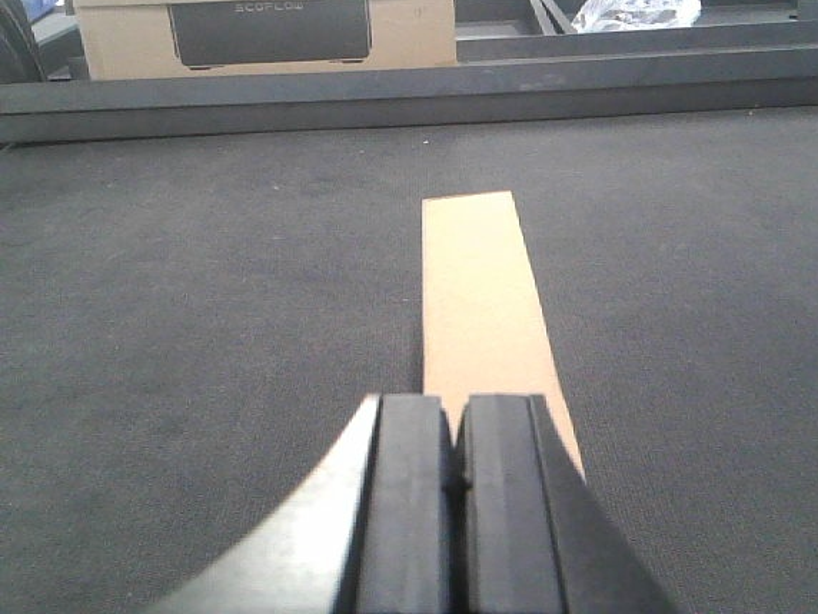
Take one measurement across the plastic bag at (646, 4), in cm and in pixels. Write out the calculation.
Actual size ~ 25.7 cm
Opposite edges: (583, 8), (700, 2)
Size in the image = sqrt((700 - 583)**2 + (8 - 2)**2) = 117 px
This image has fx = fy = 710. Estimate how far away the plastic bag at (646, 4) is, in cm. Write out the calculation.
Depth = focal length * actual size / size in the image = 710 * 25.7 / 117 = 156.0 cm
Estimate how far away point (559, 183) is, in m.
0.78
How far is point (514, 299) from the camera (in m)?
0.37
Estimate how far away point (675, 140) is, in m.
0.87
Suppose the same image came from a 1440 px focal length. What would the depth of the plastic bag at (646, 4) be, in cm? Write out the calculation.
Depth = focal length * actual size / size in the image = 1440 * 25.7 / 117 = 316.3 cm
